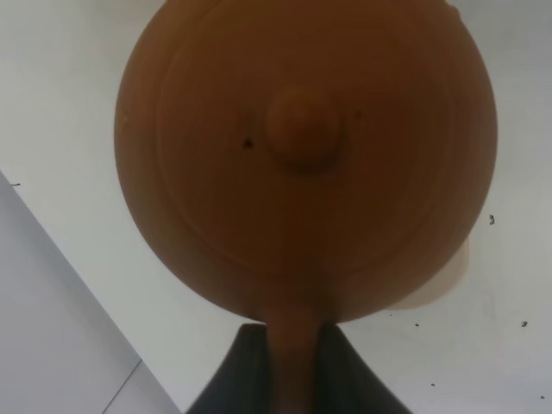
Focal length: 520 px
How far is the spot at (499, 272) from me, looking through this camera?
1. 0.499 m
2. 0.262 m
2.
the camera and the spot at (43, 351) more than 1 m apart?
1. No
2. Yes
1.
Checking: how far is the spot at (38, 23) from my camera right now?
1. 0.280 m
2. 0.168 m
1.
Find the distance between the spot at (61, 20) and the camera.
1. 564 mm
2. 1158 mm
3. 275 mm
3.
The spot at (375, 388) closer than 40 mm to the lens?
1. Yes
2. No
2.
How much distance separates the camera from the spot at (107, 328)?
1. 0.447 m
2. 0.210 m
1.
